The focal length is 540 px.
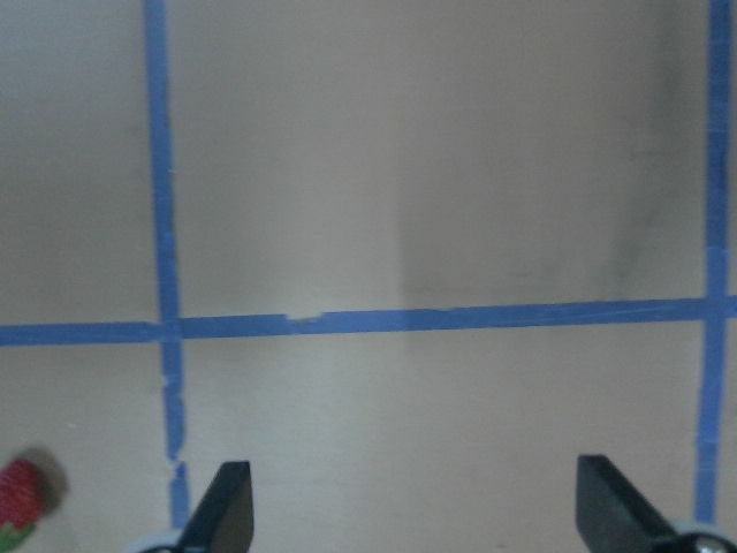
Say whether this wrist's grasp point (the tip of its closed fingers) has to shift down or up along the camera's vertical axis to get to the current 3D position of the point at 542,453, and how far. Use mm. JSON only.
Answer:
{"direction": "down", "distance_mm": 22}

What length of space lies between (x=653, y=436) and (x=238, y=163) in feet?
0.731

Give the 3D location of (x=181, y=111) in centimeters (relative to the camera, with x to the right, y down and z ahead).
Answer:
(-8.3, -7.4, 23.6)

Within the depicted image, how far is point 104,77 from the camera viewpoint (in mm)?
236

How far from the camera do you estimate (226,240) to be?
24.0 cm

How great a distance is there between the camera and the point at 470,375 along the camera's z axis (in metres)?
0.241

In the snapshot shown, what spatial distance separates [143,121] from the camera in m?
0.237

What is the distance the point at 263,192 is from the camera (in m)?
0.238

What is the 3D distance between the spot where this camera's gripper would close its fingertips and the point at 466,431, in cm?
9.0

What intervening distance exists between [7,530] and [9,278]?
11.1 centimetres

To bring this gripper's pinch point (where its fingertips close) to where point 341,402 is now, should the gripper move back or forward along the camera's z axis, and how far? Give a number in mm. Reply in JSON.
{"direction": "forward", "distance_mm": 85}

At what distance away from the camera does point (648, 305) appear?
23.5 cm

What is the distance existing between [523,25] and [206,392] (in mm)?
214

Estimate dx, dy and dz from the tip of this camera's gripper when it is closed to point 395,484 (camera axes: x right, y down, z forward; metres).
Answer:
(0.000, 0.038, 0.087)

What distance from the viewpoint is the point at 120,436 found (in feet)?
0.823

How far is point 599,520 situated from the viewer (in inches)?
5.14

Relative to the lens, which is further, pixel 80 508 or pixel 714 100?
pixel 80 508

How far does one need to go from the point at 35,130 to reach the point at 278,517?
0.209 m

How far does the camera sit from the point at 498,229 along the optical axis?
23.5cm

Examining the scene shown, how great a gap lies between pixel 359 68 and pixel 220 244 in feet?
0.324

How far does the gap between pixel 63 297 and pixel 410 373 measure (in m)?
0.163

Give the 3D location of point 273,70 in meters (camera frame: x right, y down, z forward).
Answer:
(-0.042, -0.090, 0.232)

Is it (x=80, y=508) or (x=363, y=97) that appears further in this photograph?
(x=80, y=508)

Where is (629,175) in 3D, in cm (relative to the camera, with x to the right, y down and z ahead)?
(11.2, -4.4, 23.0)

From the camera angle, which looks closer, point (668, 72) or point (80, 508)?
point (668, 72)
